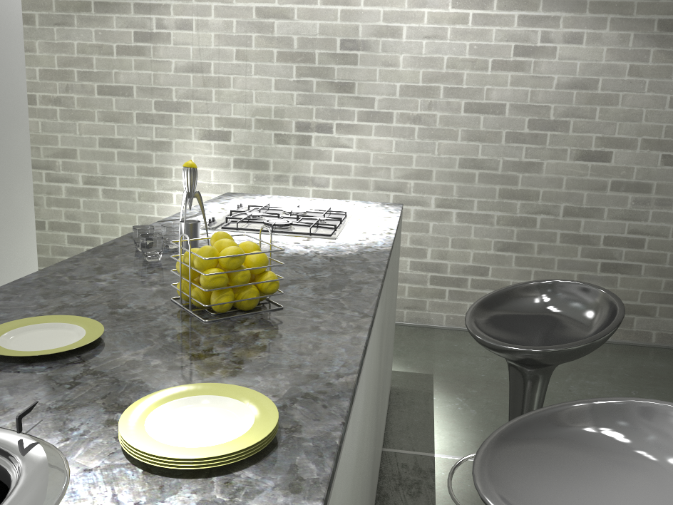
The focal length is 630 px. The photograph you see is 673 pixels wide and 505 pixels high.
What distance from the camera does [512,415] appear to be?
6.33 ft

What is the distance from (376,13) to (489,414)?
2461mm

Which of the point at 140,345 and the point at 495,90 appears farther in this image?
the point at 495,90

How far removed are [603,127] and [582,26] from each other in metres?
0.61

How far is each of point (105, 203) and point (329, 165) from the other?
1.60m

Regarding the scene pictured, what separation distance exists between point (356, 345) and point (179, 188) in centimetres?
333

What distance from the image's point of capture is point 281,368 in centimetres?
113

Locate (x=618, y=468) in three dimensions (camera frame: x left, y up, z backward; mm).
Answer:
(-524, -401, -1170)

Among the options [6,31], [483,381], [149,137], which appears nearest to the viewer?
[6,31]

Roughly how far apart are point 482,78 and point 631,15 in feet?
3.02

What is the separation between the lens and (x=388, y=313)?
2.26 meters

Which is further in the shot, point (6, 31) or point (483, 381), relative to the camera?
point (483, 381)

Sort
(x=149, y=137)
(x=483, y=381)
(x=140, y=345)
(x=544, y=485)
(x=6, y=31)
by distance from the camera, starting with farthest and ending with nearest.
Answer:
(x=149, y=137) → (x=483, y=381) → (x=6, y=31) → (x=140, y=345) → (x=544, y=485)

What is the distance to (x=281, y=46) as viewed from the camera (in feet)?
13.2

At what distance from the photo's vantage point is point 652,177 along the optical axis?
3.88 meters

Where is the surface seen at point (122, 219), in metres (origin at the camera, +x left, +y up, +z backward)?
(1.49, 0.23, -4.43)

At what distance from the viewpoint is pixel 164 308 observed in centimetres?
142

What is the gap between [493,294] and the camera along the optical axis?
2.06 m

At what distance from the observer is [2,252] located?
3.08m

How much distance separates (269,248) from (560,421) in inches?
42.4

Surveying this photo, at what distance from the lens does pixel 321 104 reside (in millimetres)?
4069

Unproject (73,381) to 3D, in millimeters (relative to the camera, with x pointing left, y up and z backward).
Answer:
(431, -212, -1044)

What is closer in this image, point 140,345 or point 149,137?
point 140,345
